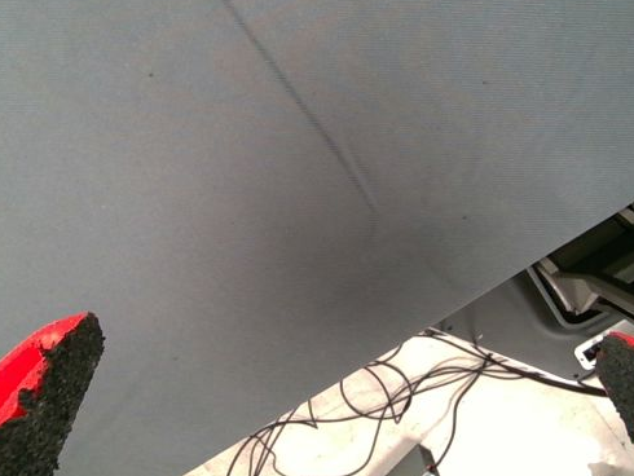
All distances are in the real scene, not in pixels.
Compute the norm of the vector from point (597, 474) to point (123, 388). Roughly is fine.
1.66 metres.
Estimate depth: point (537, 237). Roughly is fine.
0.24 metres.
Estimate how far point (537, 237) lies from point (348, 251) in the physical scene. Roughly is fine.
0.09 metres.
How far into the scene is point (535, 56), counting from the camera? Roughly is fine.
0.22 metres.
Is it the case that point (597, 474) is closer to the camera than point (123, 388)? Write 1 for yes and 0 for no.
0
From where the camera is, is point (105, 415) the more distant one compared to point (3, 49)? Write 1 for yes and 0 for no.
1
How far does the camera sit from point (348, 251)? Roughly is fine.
0.24 metres.
